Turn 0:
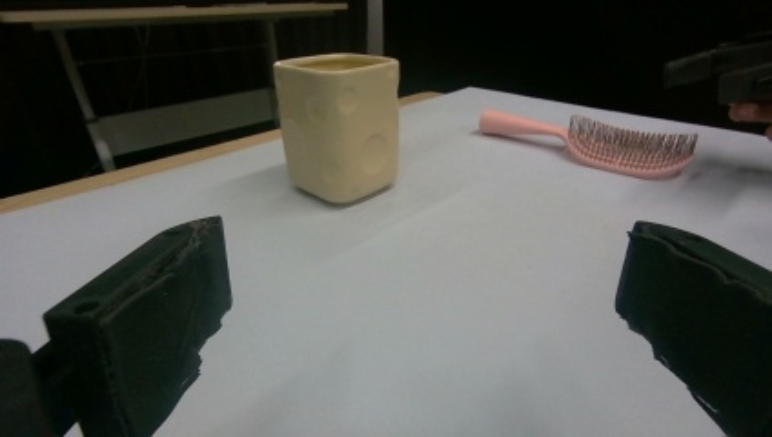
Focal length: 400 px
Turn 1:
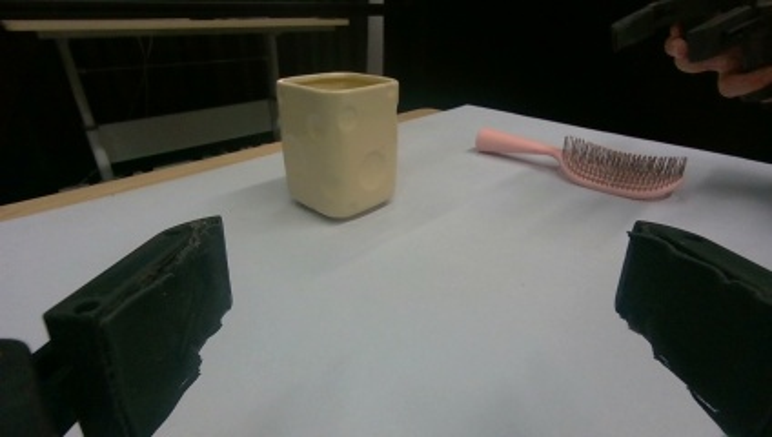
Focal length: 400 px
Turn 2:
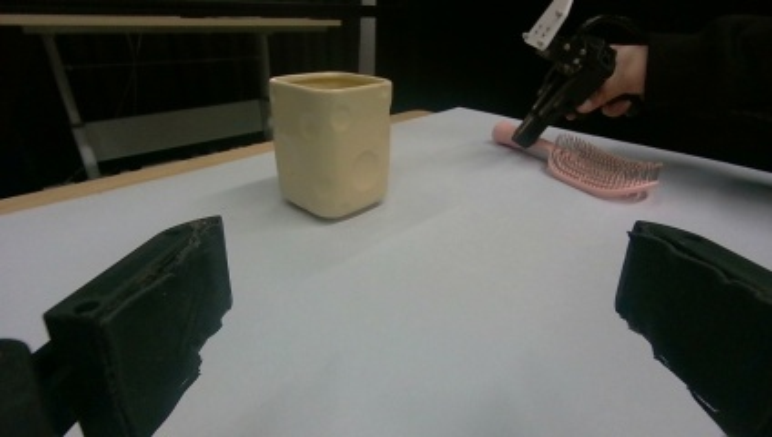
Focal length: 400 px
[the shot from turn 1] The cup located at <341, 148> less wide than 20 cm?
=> Yes
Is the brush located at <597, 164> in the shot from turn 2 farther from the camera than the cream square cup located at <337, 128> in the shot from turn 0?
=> Yes
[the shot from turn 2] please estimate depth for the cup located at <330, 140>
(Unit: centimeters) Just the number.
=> 30.1
